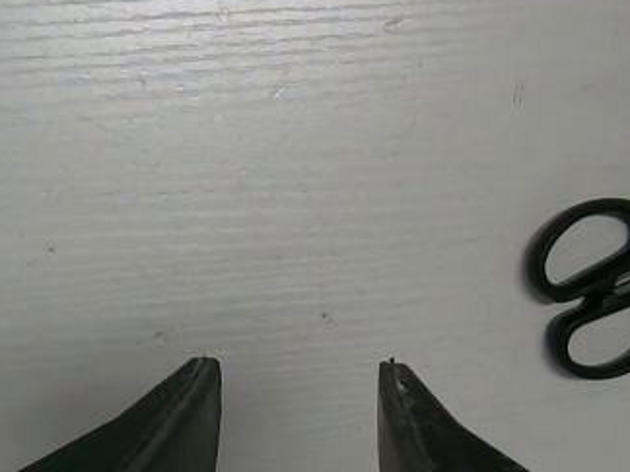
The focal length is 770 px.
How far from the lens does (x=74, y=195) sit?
0.232m

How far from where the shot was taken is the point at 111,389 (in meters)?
0.239

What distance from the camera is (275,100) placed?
242mm

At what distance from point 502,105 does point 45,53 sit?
0.145 metres

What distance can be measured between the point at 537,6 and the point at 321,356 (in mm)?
137

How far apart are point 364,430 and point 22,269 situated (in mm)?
123

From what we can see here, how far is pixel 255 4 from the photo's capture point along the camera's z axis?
0.782ft

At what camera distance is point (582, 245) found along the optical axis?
26.9 centimetres

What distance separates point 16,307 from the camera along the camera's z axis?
0.231 metres

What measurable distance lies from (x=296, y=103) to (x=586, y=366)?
14.1 cm

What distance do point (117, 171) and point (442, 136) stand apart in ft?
0.344

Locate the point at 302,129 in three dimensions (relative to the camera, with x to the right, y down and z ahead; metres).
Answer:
(-0.004, -0.033, 0.245)

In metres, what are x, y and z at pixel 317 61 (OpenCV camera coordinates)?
(0.001, -0.054, 0.244)

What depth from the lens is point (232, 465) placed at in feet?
0.820

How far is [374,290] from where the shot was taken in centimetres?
25.5

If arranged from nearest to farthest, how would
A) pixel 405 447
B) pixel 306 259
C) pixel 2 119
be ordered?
1. pixel 405 447
2. pixel 2 119
3. pixel 306 259

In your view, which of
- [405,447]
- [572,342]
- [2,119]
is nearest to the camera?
[405,447]

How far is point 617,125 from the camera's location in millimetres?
269

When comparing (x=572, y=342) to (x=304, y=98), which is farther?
(x=572, y=342)

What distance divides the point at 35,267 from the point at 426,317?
127mm

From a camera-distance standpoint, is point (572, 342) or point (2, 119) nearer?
point (2, 119)

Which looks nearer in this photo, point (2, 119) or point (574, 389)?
point (2, 119)

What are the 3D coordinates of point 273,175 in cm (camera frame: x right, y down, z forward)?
(-1.3, -1.9, 24.4)
